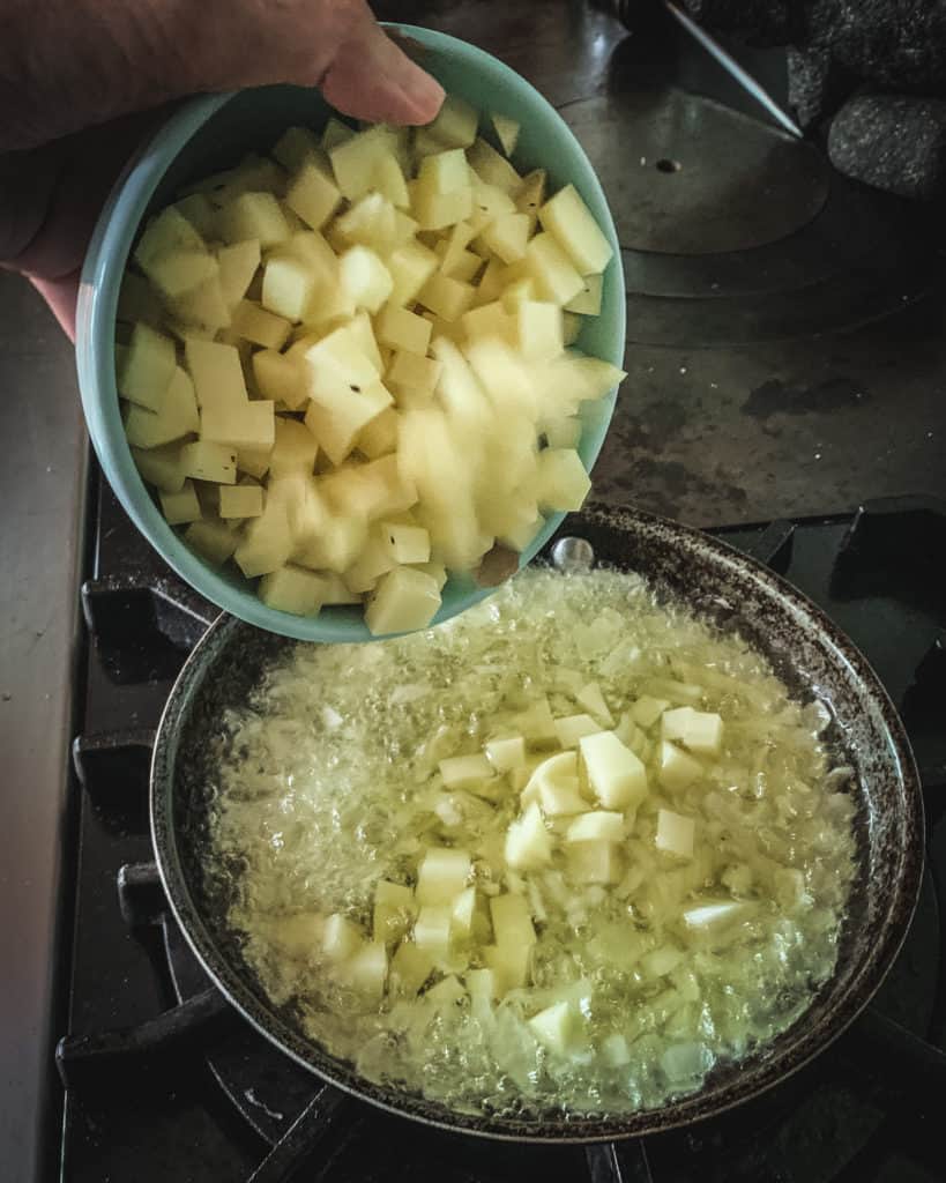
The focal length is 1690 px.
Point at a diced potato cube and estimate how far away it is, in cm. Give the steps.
Position in the image: (576, 231)
Edge pixels: (555, 195), (601, 269)
Size in pixels = sqrt((601 - 555)^2 + (269 - 195)^2) = 87 px
Actual size: about 2.4 cm
Distance from the camera = focal length * actual size / size in pixels = 1690 * 2.4 / 87 = 46.6 cm
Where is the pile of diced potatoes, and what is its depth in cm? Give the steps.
Position in the image: (362, 362)
Edge pixels: (210, 560), (513, 126)
Size in pixels = sqrt((513 - 210)^2 + (560 - 126)^2) = 529 px
Actual size: about 14.3 cm
Distance from the camera = focal length * actual size / size in pixels = 1690 * 14.3 / 529 = 45.7 cm
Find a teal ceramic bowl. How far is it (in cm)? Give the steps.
Position in the image: (222, 148)
Edge pixels: (118, 498), (501, 62)
Size in pixels = sqrt((501 - 118)^2 + (498 - 62)^2) = 580 px
Actual size: about 15.6 cm
Distance from the camera = focal length * actual size / size in pixels = 1690 * 15.6 / 580 = 45.5 cm
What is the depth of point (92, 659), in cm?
56.4
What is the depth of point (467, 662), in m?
0.563
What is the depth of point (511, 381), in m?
0.458
